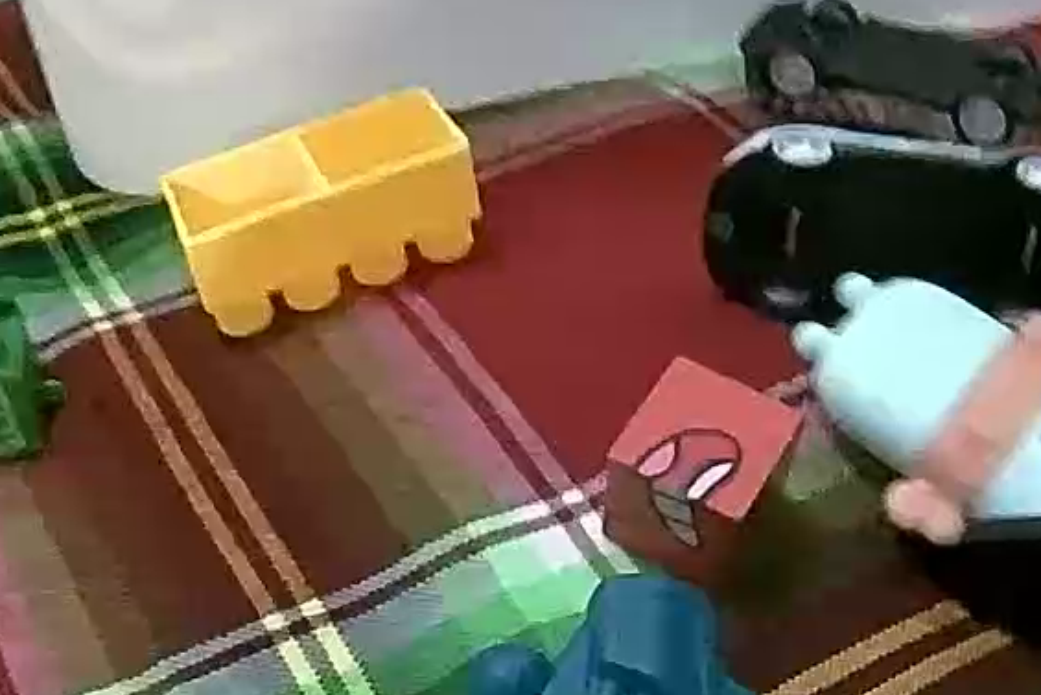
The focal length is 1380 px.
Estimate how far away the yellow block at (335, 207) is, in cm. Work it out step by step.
Actual span ≈ 5.0 cm
Endpoints: (185, 262), (474, 157)
Span in pixels = √((474 − 185)² + (262 − 157)²) = 307 px
Distance from the camera = focal length × actual span ÷ span in pixels = 1380 × 5.0 ÷ 307 = 22.5 cm
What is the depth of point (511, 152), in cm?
25.4
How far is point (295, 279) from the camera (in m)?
0.22
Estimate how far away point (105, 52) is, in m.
0.23
